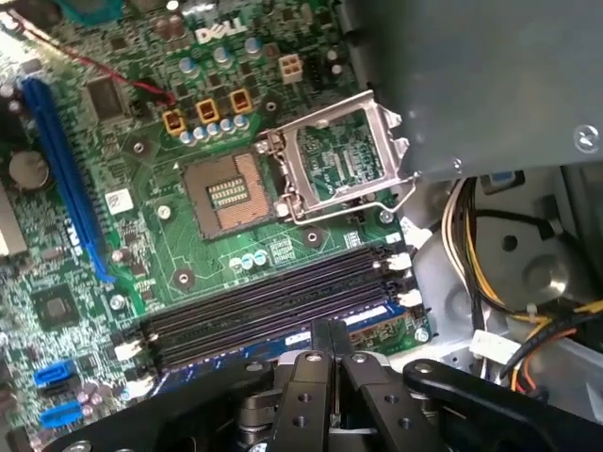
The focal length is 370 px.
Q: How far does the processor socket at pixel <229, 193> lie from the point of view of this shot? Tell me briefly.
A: The camera sees the processor socket at pixel <229, 193> at a depth of 8.0 in.
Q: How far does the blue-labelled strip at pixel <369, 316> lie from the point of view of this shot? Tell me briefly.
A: The camera sees the blue-labelled strip at pixel <369, 316> at a depth of 7.3 in.
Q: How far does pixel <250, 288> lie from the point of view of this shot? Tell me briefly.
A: The camera sees pixel <250, 288> at a depth of 7.9 in.
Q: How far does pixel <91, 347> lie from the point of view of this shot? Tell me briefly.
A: The camera sees pixel <91, 347> at a depth of 8.1 in.
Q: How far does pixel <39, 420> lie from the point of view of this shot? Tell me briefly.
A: The camera sees pixel <39, 420> at a depth of 8.1 in.
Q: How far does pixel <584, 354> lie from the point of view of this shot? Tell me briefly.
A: The camera sees pixel <584, 354> at a depth of 6.5 in.
